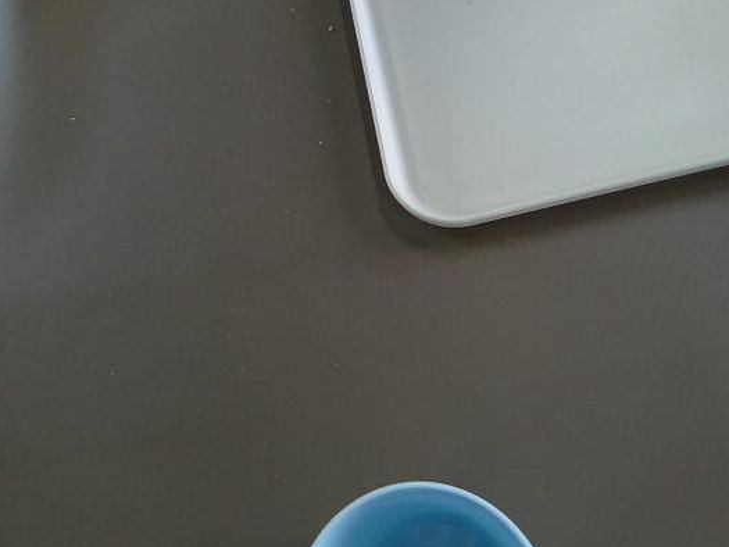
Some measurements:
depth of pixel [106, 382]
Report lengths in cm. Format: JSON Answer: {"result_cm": 31.2}
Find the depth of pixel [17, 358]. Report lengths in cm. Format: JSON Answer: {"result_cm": 32.6}
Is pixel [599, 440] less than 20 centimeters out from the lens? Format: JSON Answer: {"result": false}
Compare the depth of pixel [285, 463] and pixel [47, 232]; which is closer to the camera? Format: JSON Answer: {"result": "pixel [285, 463]"}
